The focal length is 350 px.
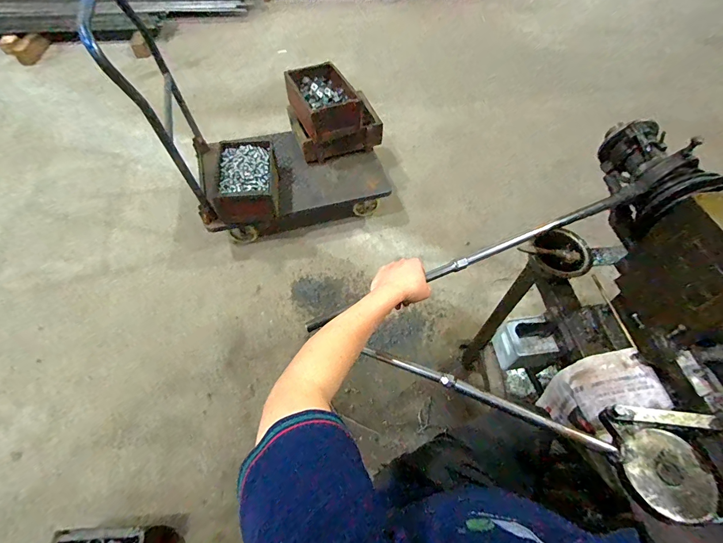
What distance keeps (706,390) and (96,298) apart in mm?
2003

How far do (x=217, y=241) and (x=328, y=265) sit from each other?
0.561 meters

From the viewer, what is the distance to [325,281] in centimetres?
162.9

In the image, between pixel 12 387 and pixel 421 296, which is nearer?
pixel 421 296

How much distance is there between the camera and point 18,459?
116.8 cm

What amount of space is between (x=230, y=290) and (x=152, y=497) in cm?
79.1

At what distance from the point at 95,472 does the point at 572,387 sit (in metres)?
1.464

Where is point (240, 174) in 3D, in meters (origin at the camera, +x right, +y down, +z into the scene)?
(-0.506, -0.403, 1.466)

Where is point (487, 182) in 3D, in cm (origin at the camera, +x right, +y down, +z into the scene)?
(71.2, -50.2, 198.1)

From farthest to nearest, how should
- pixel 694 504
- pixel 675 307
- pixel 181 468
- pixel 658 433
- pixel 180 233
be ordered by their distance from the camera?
pixel 180 233 → pixel 181 468 → pixel 675 307 → pixel 658 433 → pixel 694 504

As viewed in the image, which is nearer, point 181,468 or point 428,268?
point 181,468

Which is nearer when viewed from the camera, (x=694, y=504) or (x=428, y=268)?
(x=694, y=504)

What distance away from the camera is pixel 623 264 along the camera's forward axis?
2.169ft

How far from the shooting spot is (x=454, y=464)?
58.6 centimetres

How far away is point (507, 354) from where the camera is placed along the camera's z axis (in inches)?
31.48

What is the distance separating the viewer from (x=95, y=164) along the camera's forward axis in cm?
204.3

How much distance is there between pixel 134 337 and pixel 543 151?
92.05 inches

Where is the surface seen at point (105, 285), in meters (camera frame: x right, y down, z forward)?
(-1.176, 0.066, 1.612)

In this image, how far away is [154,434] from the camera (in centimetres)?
124.8

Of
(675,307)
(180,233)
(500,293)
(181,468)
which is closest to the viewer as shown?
(675,307)

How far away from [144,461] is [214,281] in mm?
734

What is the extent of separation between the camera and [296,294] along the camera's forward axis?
1.585 meters

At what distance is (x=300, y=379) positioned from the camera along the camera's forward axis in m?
0.344
